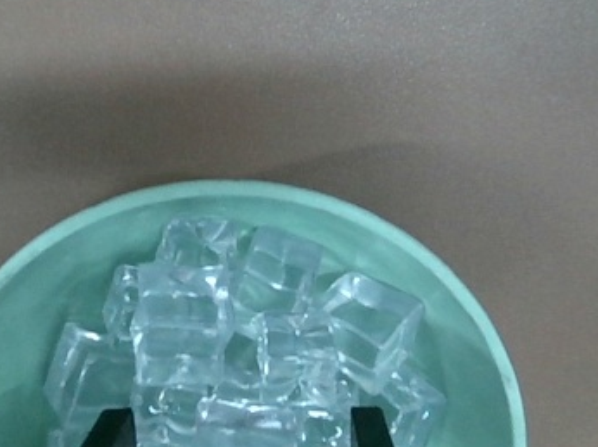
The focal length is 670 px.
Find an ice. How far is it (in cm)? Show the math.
Location: (375, 316)
Endpoints: (322, 310), (409, 353)
Size in pixels = √((409 − 322)² + (353 − 310)²) = 97 px
Real size ≈ 2.5 cm
Distance = focal length × real size ÷ size in pixels = 670 × 2.5 ÷ 97 = 17.3 cm
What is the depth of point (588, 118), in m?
0.19
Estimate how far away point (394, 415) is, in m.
0.18
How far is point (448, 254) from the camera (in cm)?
19.6
